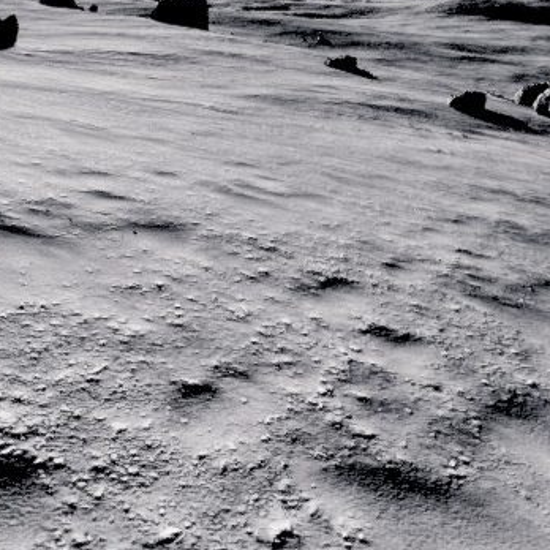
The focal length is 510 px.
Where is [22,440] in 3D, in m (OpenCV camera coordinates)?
(-1.36, 0.88, 2.69)

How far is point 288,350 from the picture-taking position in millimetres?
4368

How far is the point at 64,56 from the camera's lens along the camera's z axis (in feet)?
106

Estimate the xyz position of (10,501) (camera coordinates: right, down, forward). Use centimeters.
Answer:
(-124, 105, 237)

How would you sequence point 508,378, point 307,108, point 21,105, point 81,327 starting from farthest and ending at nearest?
1. point 307,108
2. point 21,105
3. point 508,378
4. point 81,327

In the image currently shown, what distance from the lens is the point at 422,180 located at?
1360cm

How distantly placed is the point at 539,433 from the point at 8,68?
85.3 ft

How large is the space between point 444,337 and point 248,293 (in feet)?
6.80

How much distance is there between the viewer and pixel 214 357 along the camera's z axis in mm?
3929

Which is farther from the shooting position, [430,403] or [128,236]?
[128,236]

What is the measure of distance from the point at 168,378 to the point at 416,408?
6.42 feet

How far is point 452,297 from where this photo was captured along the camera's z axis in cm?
651

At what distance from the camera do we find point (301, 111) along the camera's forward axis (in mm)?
22871

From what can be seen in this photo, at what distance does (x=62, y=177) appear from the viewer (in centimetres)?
690

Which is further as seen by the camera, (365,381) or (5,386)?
(365,381)

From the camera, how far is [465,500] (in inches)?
133

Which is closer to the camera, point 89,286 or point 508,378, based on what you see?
point 89,286

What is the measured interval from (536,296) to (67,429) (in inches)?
262

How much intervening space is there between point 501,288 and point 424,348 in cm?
287

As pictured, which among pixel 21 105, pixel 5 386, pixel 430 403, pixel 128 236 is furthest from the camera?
pixel 21 105

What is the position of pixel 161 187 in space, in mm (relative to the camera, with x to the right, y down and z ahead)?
(-1781, -1389, 7707)

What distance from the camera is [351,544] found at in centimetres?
280

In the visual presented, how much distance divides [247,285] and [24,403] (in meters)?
2.69
